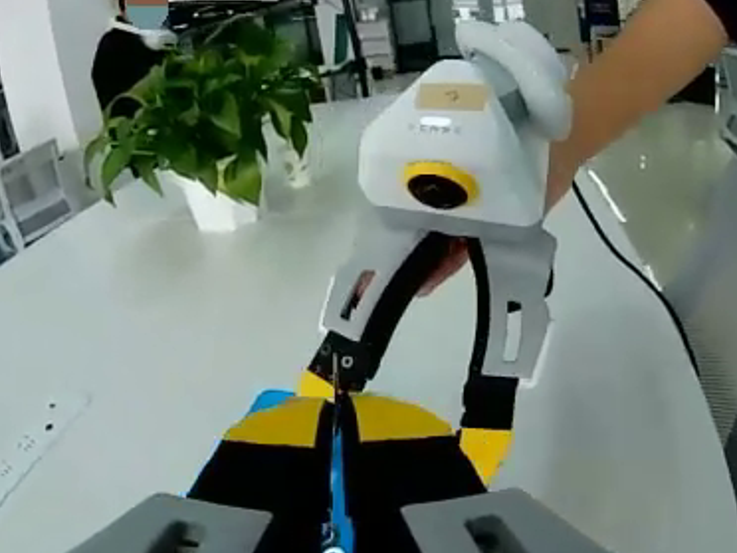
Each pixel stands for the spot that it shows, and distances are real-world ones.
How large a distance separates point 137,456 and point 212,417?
0.260 feet

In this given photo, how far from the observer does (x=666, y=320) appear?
0.342 m

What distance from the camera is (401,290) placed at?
196mm

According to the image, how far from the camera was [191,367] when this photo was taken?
1.307 feet

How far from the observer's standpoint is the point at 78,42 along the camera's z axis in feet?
7.200

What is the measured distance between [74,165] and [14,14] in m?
1.490

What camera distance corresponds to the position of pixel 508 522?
5.6cm

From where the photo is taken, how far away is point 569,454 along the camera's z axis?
0.858 ft

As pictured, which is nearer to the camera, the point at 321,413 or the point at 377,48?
the point at 321,413

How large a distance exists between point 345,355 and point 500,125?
0.118m

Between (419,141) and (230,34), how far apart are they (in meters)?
0.567

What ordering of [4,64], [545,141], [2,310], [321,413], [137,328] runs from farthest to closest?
[4,64] → [2,310] → [137,328] → [545,141] → [321,413]

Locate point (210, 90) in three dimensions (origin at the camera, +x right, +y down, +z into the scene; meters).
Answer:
(-0.215, -0.250, 0.501)

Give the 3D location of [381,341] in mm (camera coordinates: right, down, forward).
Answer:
(6, 31, 195)

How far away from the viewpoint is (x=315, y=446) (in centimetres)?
8.9

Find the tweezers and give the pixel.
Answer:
(335, 415)

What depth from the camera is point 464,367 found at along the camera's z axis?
0.358 meters

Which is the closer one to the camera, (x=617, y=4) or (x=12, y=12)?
(x=12, y=12)
